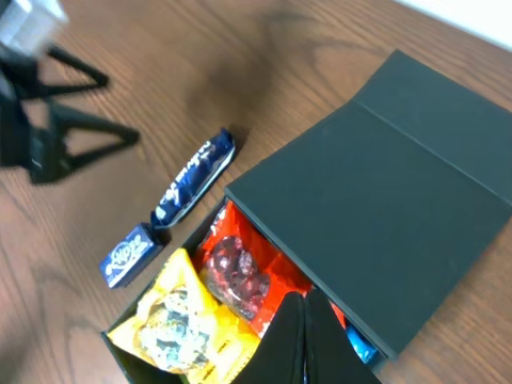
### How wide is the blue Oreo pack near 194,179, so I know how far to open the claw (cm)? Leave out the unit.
3.7

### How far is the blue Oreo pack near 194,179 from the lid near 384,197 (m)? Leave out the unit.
0.223

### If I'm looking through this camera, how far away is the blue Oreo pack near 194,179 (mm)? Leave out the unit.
411

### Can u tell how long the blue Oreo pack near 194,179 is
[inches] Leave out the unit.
5.7

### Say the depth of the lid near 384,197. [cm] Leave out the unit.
32.2

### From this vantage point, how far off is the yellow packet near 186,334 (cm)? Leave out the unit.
30.5

